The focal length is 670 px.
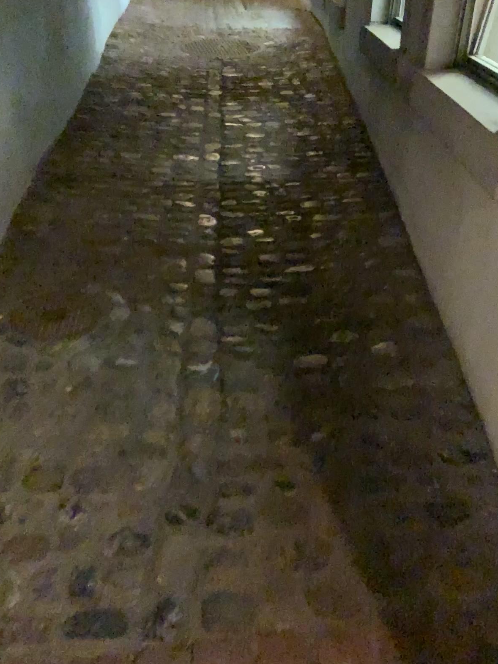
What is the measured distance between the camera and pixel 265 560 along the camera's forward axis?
144cm

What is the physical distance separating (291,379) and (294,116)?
2.52 metres

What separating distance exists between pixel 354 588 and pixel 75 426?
2.69 ft

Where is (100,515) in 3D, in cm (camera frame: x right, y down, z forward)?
(-34, 42, 152)

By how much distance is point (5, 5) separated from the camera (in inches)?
105

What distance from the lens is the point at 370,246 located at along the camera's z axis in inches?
103

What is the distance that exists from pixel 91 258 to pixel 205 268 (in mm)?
426

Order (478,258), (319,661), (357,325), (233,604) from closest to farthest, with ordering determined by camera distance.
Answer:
(319,661) → (233,604) → (478,258) → (357,325)

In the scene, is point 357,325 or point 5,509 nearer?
point 5,509

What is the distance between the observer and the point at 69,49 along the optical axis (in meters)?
3.82

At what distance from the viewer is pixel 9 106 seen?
8.70 feet

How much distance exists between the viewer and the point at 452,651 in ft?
4.13

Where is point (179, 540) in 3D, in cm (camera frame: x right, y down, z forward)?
(-15, 46, 148)

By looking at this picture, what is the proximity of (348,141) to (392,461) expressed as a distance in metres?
2.37

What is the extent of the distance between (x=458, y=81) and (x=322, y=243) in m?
0.75

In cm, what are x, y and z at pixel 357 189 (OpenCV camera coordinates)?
(49, -65, 308)

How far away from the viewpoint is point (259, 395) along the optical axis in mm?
1892

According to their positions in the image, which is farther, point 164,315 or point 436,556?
point 164,315

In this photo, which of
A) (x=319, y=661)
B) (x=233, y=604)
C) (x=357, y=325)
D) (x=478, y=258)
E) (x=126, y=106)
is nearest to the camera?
(x=319, y=661)

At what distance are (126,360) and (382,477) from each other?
32.9 inches

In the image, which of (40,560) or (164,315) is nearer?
(40,560)

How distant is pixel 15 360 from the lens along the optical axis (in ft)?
6.45

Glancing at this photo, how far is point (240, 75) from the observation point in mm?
4869
